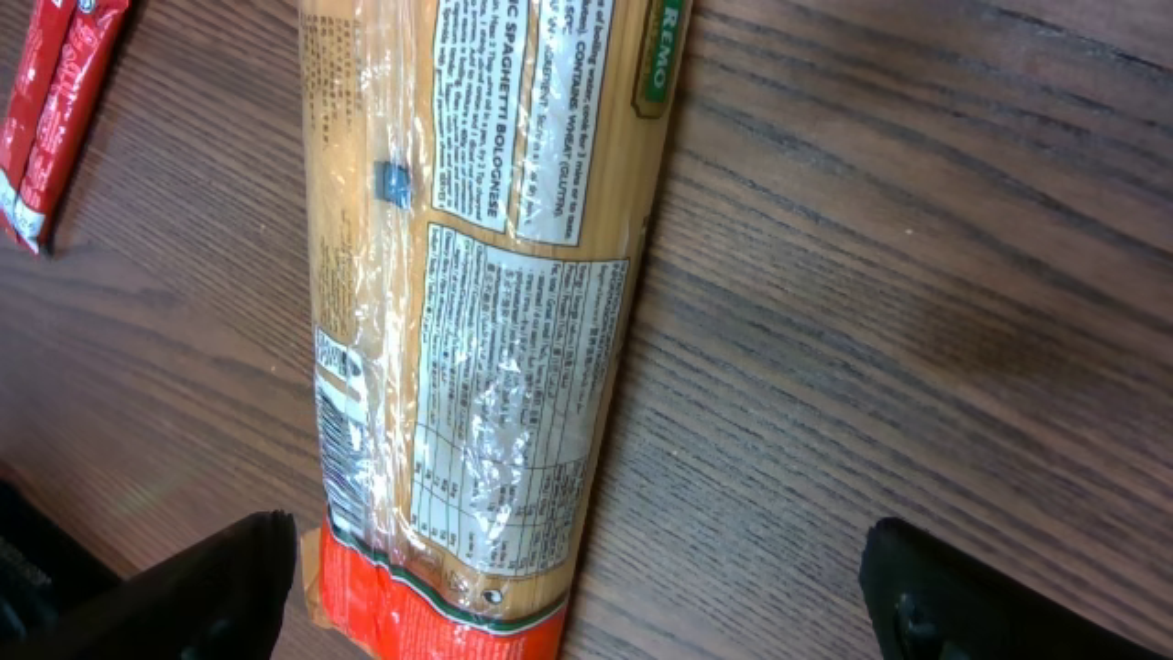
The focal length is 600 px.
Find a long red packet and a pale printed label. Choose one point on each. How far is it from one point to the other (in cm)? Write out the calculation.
Long red packet: at (87, 46), depth ≈ 17.9 cm
Pale printed label: at (519, 321), depth ≈ 11.7 cm
Difference across the image ≈ 16.2 cm
Depth difference = 17.9 - 11.7 = 6.2 cm
Total distance = √(difference across the image² + depth difference²) = √(16.2² + 6.2²) = 17.3 cm
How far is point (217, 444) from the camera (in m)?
0.238
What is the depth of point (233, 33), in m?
0.165
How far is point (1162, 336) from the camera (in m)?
0.100
